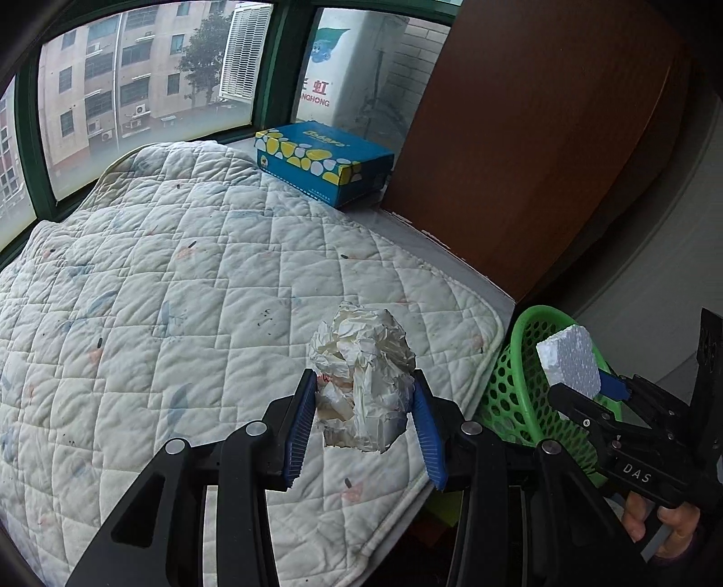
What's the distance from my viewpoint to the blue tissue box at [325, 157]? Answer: 15.5 inches
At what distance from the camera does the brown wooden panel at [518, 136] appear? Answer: 11.0 inches
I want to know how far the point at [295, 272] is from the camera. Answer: 13.3 inches
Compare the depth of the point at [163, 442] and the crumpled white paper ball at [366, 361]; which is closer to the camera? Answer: the crumpled white paper ball at [366, 361]
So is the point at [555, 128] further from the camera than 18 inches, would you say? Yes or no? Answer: no
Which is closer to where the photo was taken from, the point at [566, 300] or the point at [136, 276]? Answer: the point at [136, 276]
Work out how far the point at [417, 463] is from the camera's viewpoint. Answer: 8.9 inches
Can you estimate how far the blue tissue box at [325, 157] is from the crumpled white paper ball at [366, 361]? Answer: 15.4 inches
